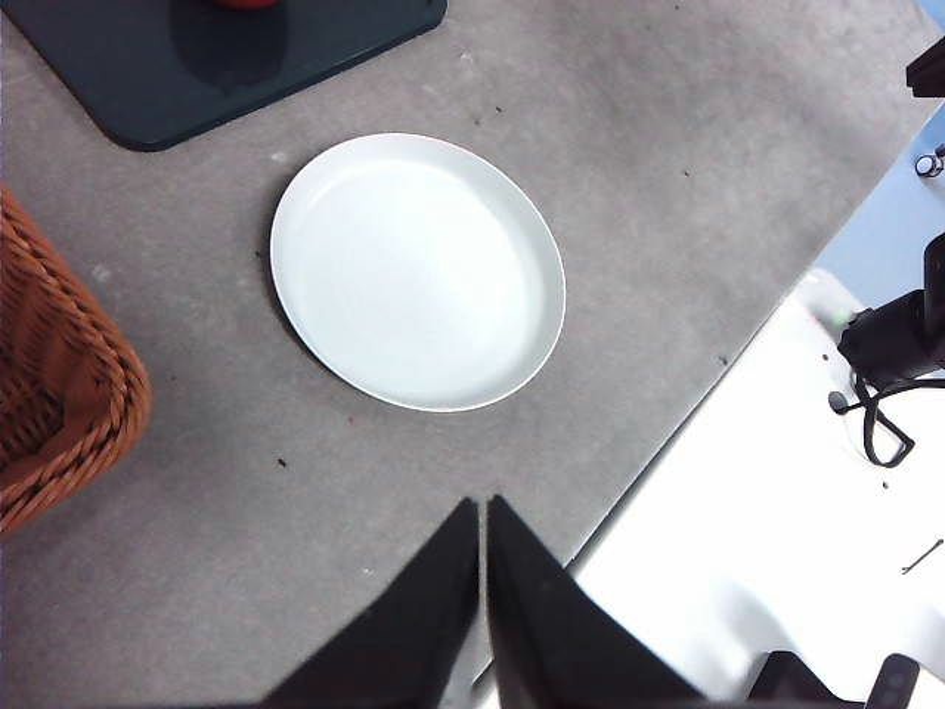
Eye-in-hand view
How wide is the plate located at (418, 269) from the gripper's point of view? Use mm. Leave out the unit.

190

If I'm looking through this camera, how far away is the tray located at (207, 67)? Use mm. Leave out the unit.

413

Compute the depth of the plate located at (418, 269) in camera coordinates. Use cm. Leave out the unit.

42.4

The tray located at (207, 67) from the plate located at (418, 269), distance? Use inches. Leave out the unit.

7.0

